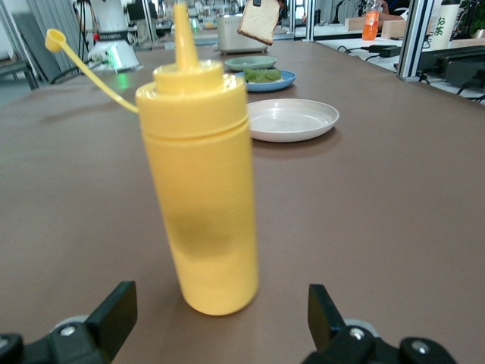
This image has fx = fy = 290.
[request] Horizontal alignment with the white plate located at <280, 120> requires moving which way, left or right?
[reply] For alignment with the white plate located at <280, 120>, the direction of travel is right.
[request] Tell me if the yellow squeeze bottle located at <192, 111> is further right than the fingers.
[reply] no
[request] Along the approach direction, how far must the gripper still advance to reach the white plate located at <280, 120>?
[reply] For the fingertips to be even with the white plate located at <280, 120>, the arm must advance 41.4 cm.
